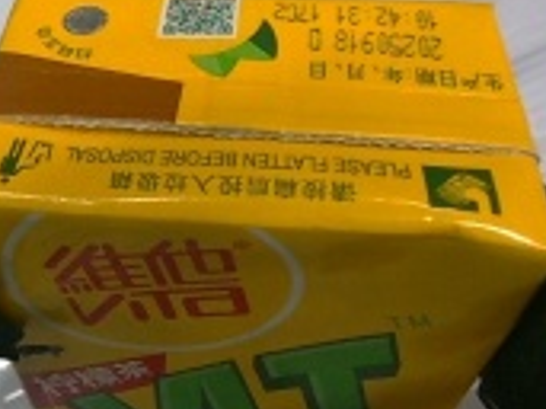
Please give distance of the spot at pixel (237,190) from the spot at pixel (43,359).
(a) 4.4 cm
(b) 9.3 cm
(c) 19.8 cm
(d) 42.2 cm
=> (a)
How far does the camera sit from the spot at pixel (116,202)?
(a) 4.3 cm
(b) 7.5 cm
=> (b)
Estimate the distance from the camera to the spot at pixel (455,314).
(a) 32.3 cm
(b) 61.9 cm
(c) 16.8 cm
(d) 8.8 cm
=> (d)
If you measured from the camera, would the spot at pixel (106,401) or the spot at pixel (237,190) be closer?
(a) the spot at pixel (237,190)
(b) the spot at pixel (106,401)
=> (a)
